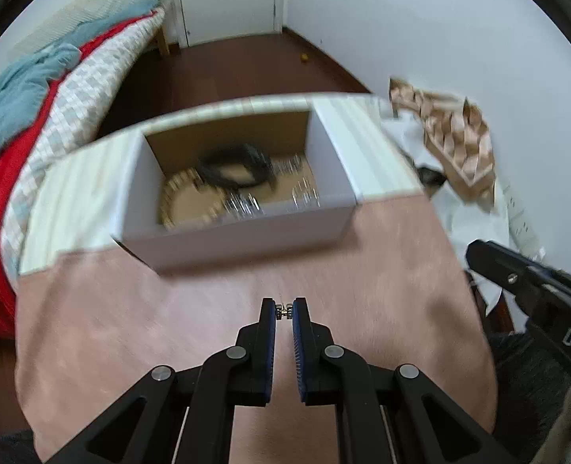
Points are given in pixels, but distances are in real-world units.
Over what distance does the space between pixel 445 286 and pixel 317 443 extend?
0.641 ft

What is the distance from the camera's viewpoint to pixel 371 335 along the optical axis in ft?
0.613

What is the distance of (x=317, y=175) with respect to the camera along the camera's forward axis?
25.0cm

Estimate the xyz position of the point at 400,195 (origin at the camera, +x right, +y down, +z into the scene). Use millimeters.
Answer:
(134, -43, 260)

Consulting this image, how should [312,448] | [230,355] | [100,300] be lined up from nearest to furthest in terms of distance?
[230,355] → [312,448] → [100,300]

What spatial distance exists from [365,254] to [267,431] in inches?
7.16

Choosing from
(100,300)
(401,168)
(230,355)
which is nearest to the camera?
(230,355)

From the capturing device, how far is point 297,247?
0.218 metres

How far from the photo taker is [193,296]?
0.196 m

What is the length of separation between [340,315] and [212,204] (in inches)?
6.41

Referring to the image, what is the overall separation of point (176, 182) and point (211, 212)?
0.059m

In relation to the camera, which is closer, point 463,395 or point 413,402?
point 413,402

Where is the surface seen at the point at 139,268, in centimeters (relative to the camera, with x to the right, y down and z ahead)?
(-14.2, 3.4, 20.4)

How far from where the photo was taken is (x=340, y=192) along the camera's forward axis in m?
0.198

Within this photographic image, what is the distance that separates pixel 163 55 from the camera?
4.757 ft

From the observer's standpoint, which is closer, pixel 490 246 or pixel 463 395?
pixel 490 246

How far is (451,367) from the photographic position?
0.169 metres

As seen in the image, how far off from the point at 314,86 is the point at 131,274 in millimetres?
1311

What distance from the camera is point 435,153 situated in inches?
25.32

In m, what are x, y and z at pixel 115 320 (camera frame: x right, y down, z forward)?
(-0.161, 0.082, 0.177)

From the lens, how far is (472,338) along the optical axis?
182 millimetres

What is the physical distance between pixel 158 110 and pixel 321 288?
4.213ft

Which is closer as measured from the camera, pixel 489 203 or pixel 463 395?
pixel 463 395
